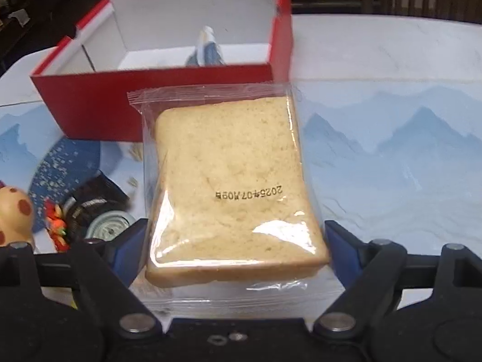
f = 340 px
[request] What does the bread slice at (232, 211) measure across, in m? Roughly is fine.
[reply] That'd be about 0.06 m.
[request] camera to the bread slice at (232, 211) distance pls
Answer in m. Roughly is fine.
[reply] Maybe 0.13 m.
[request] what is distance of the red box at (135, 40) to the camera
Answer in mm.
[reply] Looks like 519 mm.
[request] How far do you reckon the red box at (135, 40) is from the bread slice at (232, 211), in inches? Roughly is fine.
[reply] It comes to 18 in.
